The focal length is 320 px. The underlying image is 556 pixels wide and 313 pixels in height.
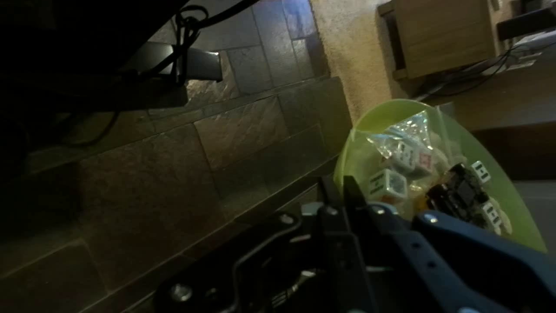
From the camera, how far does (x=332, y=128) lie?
1.161m

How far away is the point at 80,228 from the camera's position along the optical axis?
0.616 m

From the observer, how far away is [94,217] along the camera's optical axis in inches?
24.91

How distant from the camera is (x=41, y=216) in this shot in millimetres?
579

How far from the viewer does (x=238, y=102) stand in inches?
40.53

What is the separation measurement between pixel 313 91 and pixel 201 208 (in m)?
0.572

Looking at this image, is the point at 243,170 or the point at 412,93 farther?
the point at 412,93

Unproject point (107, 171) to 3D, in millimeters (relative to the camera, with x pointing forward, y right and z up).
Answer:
(657, -356, -25)

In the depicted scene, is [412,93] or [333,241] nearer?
[333,241]

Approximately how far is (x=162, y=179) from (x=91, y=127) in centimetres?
20.6

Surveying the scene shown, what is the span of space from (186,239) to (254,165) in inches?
10.98

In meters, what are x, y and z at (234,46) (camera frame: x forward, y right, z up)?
(1.039, -0.148, 0.365)

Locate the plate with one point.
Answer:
[519,217]

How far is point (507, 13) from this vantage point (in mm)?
1533

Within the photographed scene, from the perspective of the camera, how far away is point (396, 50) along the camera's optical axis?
171.1 cm

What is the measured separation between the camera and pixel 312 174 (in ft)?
3.437

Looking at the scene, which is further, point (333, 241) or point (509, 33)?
point (509, 33)

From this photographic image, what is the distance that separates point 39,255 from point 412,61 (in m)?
1.669
